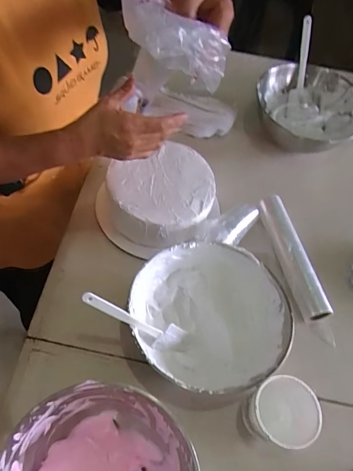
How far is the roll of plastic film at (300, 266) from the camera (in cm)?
65.3
